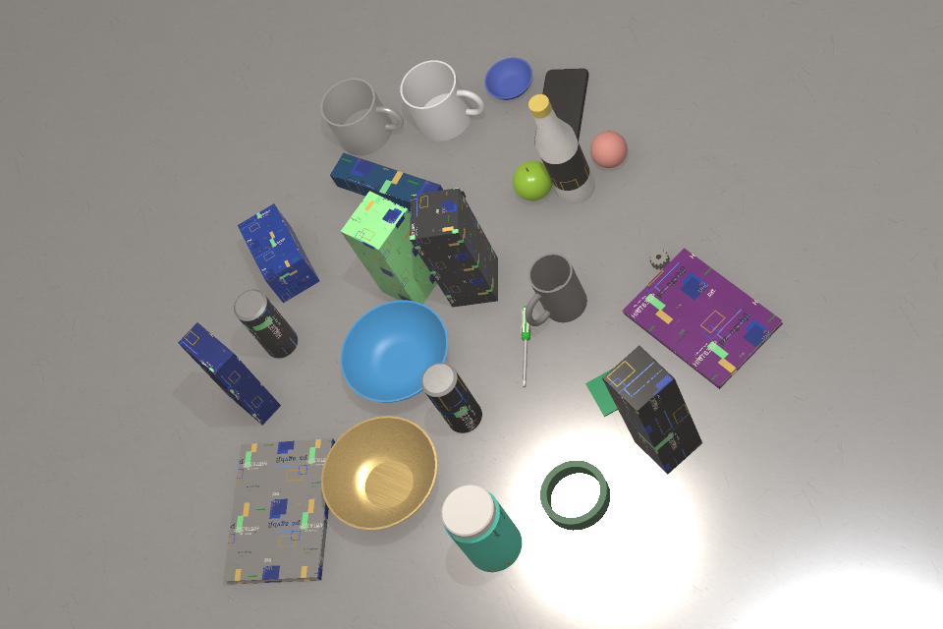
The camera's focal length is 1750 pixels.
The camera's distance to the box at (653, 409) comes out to 7ft.
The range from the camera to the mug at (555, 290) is 8ft.
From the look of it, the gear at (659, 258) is 8ft from the camera.
